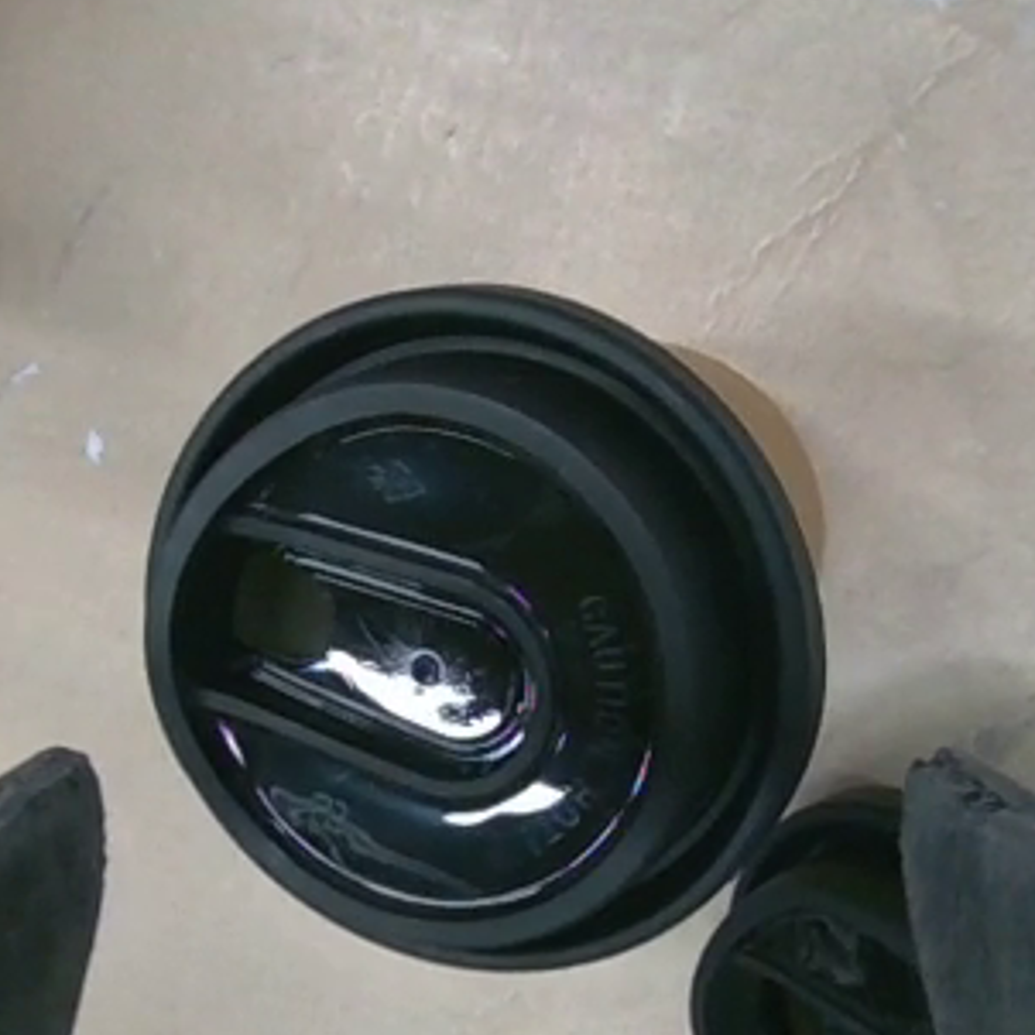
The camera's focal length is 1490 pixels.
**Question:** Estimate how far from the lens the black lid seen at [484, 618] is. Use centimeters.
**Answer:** 17.4 cm

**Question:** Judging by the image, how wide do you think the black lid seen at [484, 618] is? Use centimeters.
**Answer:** 8.6 cm

